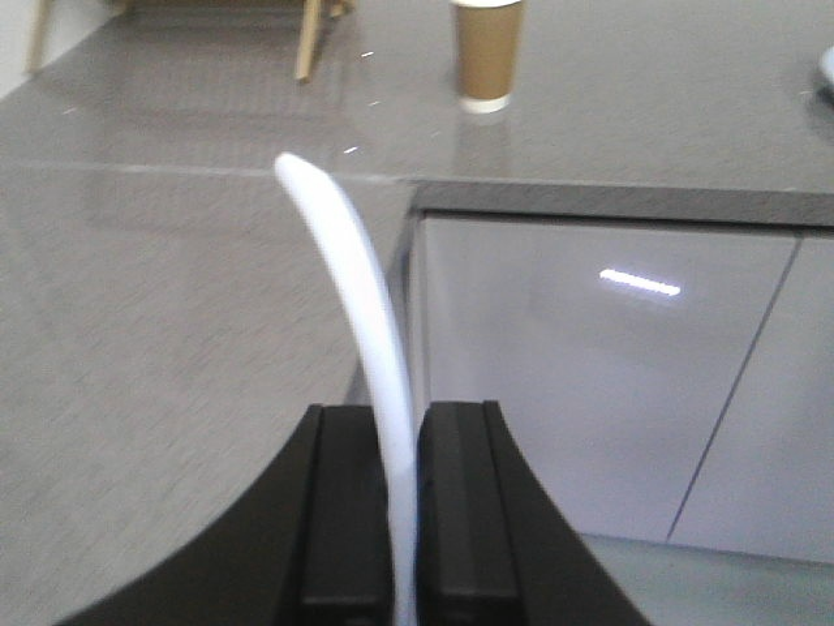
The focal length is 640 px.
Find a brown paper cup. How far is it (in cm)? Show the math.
Position in the image: (489, 54)
Edge pixels: (456, 57), (516, 57)
Apparent span = 516 − 456 = 60 px
True span ≈ 7.4 cm
Depth = focal length × true span / apparent span = 640 × 7.4 / 60 = 78.9 cm
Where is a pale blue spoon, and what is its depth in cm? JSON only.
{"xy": [362, 294], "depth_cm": 10.3}
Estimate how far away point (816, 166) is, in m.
0.67
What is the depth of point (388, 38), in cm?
103.0
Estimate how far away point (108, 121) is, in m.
0.83
